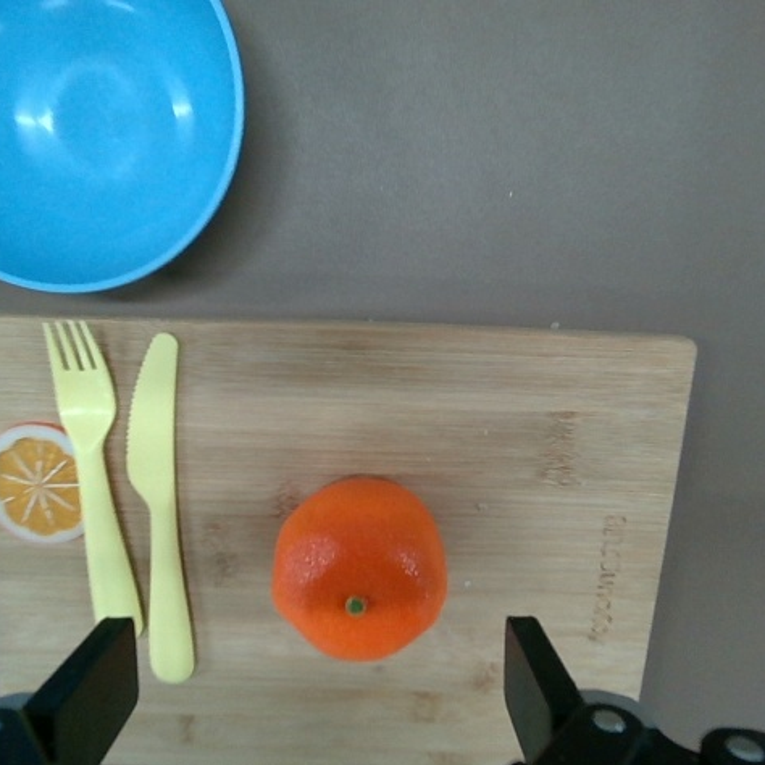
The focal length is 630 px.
If the cutting board at (x=538, y=439) were pushed directly away from the centre of the photo, which way would it move in the image, left or right?
Options: right | left
Answer:
right
To reach the cutting board at (x=538, y=439) from the image centre, should the gripper move away from or towards the image's right edge?
Options: towards | away from
Answer:
towards
